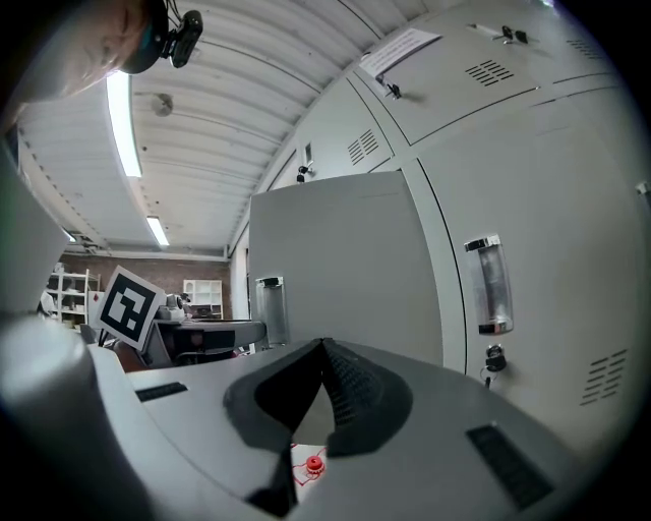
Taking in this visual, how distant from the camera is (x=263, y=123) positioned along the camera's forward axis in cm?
119.0

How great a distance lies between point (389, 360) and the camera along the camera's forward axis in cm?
7.3

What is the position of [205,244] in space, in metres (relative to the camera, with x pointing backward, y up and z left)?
(-3.258, 0.417, 2.996)

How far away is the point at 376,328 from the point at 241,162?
2.221 m

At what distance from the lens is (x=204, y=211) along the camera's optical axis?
2.222 metres

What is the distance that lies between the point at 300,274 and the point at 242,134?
191.8 centimetres

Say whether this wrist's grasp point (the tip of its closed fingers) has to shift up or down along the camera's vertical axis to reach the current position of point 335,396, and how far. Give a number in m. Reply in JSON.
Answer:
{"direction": "down", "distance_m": 0.038}

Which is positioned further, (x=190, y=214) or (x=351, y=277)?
(x=190, y=214)

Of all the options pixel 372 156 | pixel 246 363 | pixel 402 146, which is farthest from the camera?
pixel 372 156

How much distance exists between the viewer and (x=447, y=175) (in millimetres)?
159

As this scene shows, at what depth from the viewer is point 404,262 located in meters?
0.180

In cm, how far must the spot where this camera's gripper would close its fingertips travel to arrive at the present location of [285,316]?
9.1

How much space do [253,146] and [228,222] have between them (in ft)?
5.987

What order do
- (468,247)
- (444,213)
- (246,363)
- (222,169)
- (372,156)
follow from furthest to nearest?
(222,169) → (372,156) → (444,213) → (468,247) → (246,363)

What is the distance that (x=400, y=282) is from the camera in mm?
176

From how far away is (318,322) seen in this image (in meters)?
0.176

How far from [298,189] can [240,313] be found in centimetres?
360.9

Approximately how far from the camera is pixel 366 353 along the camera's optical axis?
0.086 metres

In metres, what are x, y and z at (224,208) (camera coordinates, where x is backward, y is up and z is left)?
(-2.314, 0.930, 1.770)

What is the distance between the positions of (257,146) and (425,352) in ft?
6.937

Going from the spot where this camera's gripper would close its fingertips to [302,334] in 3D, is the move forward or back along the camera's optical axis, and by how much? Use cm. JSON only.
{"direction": "forward", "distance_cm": 6.8}

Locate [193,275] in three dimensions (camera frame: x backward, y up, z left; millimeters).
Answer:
(-3152, -348, 3319)

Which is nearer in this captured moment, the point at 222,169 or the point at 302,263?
the point at 302,263

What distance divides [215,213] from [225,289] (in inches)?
80.96

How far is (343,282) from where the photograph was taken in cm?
18.3

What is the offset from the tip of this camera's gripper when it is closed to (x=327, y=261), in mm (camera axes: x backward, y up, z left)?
(-85, 53, -8)

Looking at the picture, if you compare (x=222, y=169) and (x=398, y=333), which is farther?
(x=222, y=169)
